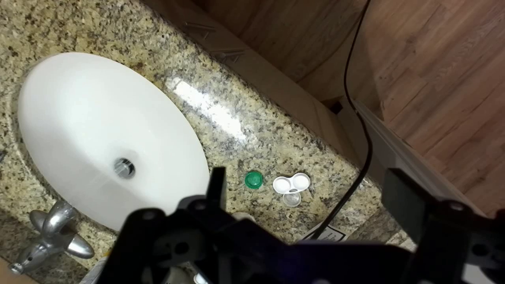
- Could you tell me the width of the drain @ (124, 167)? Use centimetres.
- Around 3.9 cm
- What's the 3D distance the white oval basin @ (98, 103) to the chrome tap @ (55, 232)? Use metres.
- Around 0.273 m
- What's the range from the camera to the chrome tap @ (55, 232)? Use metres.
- Around 0.564 m
